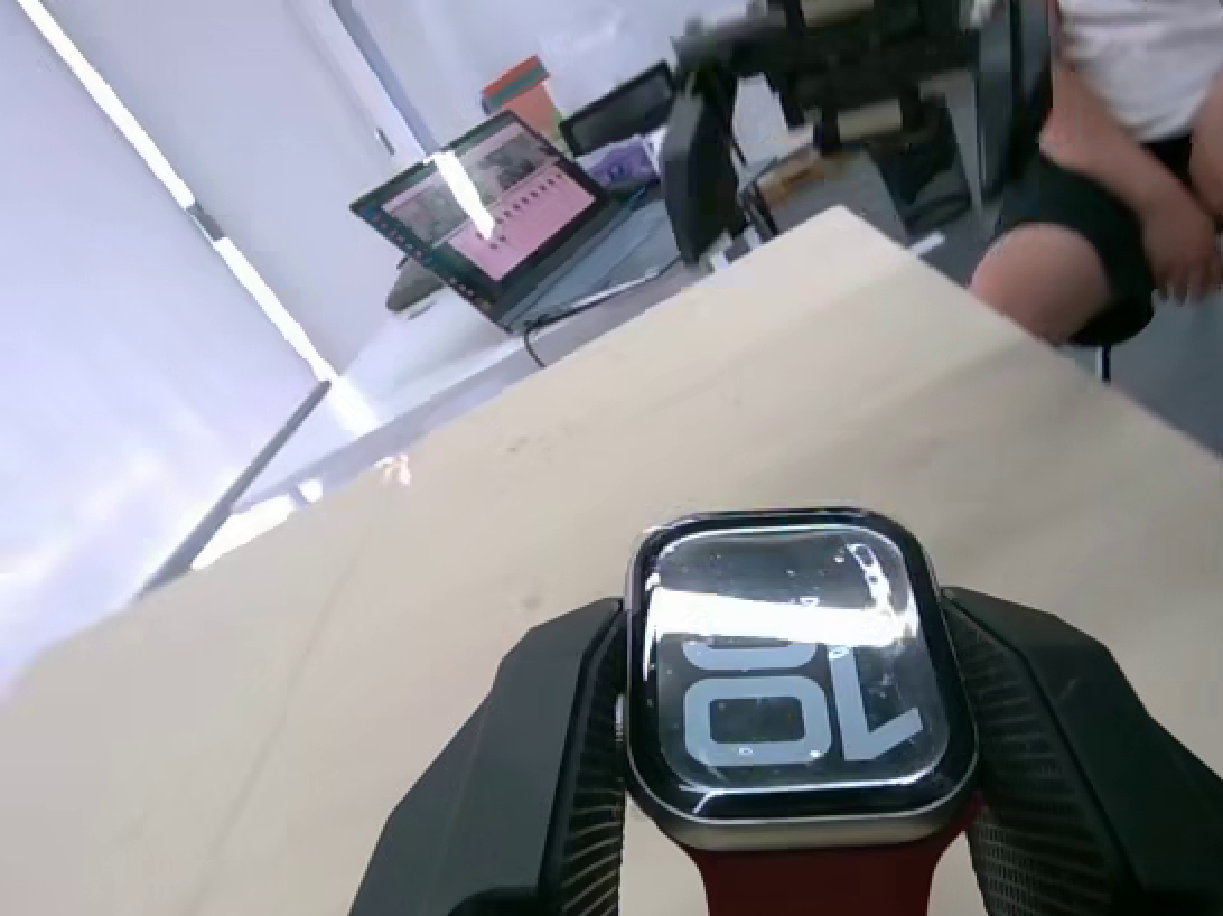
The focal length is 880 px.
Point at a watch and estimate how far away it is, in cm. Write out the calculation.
Pixel: (798, 728)
Edges: (630, 791), (971, 791)
Apparent span = 971 - 630 = 341 px
Real span: about 3.1 cm
Depth = focal length * real span / apparent span = 880 * 3.1 / 341 = 8.0 cm
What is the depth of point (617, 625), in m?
0.10
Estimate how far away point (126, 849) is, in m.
0.36
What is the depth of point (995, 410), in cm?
32.4
